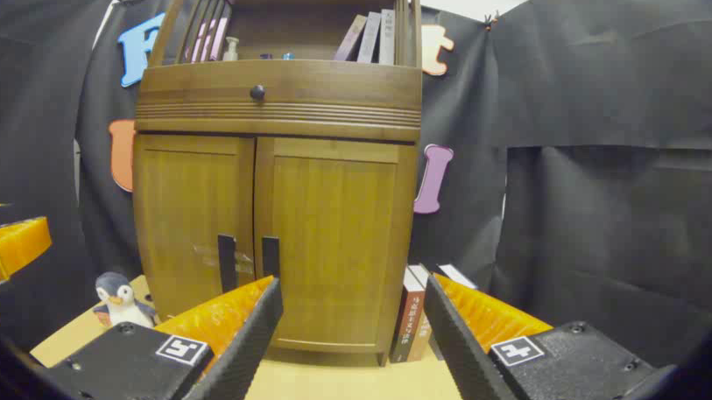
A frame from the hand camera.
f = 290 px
Is it more than 20 centimeters from the camera to point (211, 277)?
Answer: yep
Tell me the distance from the viewpoint to point (516, 228). Reply in plain English.
Answer: The photo places point (516, 228) at a depth of 98.3 centimeters.
Is point (342, 164) set back farther from the camera than point (523, 188)?
Answer: nope
Can you tell how far point (254, 103) is from the camera? Reply in plain English.
Answer: Seen from the camera, point (254, 103) lies at a depth of 44.7 centimeters.
Which has more distance from the camera: point (409, 130) or point (496, 98)? Reply in plain English.
Answer: Of point (496, 98) and point (409, 130), the more distant from the viewpoint is point (496, 98).
